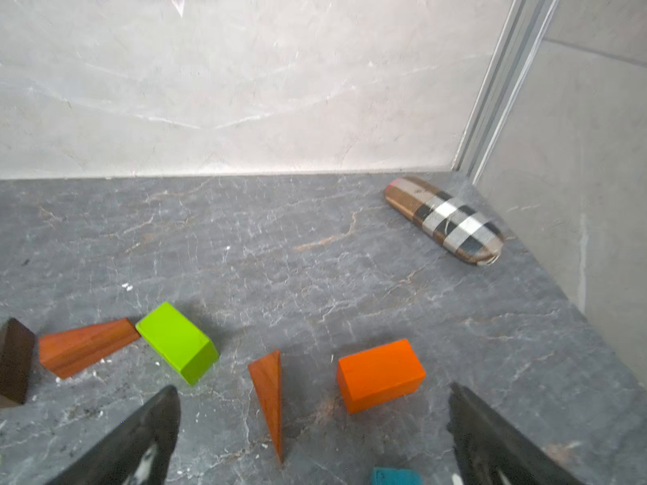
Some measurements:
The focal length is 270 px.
Work out how far the spot at pixel (576, 386) is from the camera's viewpoint. Tell me briefly.
Answer: Depth: 0.232 m.
Work out how far the spot at pixel (95, 432) is from the camera's viewpoint. Tell me briefly.
Answer: Depth: 0.193 m.
Work out how far the spot at pixel (329, 163) is from the camera's viewpoint. Tell me briefly.
Answer: Depth: 0.467 m.
Work out how far the spot at pixel (224, 56) is from the camera's viewpoint. Tell me briefly.
Answer: Depth: 0.373 m.
Work out how far the spot at pixel (286, 23) is from the camera's viewpoint. Tell me briefly.
Answer: Depth: 0.359 m.
